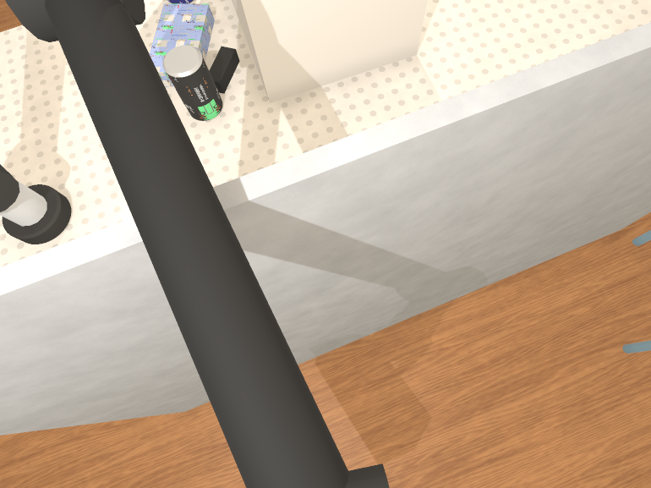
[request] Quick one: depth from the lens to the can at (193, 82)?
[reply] 0.667 metres.
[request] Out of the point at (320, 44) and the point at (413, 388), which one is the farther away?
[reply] The point at (413, 388).
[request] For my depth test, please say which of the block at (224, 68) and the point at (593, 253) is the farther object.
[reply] The point at (593, 253).
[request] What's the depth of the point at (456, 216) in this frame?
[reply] 0.505 metres.
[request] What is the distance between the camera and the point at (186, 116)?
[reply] 0.769 metres.
